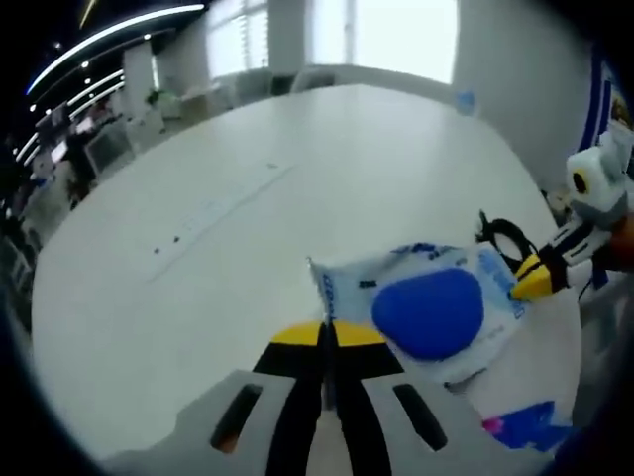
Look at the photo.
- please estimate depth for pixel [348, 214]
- Roughly 0.259 m.
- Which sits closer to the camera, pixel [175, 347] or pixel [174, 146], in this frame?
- Pixel [175, 347], it seems.
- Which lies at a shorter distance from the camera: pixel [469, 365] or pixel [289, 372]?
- Closer: pixel [289, 372]
